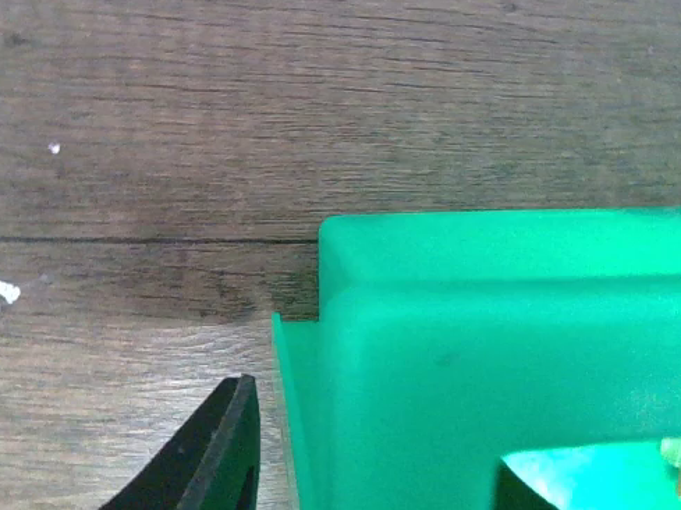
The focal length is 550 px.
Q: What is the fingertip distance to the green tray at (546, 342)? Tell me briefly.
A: The distance separating the green tray at (546, 342) from the fingertips is 2.0 inches.
